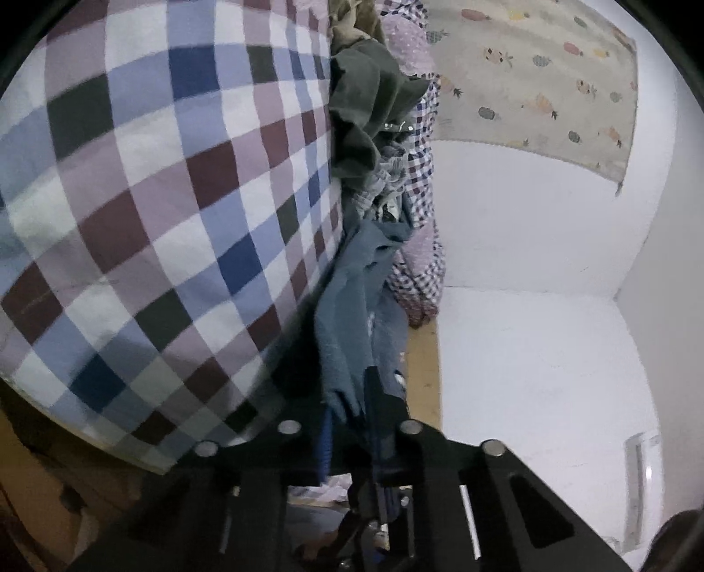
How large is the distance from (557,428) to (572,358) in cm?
58.4

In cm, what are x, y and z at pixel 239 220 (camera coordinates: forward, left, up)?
(12.5, 5.5, 4.3)

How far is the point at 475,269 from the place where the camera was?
182.1cm

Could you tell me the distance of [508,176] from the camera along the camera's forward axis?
1.27m

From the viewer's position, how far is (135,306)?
0.09m

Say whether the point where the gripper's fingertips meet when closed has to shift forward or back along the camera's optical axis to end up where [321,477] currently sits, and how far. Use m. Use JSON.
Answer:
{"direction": "back", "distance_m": 0.065}

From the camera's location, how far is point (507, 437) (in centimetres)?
119.3

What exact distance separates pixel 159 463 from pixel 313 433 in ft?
0.45

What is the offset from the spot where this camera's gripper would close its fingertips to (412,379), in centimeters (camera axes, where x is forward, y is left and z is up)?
(130.2, -35.5, -37.4)

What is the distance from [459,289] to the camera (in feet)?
6.44

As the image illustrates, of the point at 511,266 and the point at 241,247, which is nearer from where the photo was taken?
the point at 241,247

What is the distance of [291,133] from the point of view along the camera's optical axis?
14.4 cm

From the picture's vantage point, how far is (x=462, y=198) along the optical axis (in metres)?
1.45

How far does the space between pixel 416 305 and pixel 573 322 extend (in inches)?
58.16

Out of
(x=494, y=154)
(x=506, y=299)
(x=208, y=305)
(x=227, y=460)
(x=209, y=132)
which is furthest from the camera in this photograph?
(x=506, y=299)

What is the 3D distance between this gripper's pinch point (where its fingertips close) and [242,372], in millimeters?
76

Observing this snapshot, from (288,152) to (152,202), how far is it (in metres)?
0.09

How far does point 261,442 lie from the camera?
0.235ft

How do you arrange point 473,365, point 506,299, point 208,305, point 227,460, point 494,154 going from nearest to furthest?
1. point 227,460
2. point 208,305
3. point 494,154
4. point 473,365
5. point 506,299

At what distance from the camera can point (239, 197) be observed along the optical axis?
0.12 metres

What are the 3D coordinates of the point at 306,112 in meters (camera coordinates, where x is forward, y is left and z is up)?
(0.157, 0.029, 0.137)

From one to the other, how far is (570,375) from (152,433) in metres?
2.10

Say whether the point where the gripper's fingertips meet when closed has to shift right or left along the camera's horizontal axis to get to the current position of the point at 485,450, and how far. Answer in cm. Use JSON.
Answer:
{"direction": "right", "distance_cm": 4.1}

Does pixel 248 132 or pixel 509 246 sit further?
pixel 509 246

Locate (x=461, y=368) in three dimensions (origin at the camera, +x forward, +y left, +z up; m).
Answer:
(1.516, -0.692, -0.383)

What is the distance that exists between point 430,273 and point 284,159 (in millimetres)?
1280
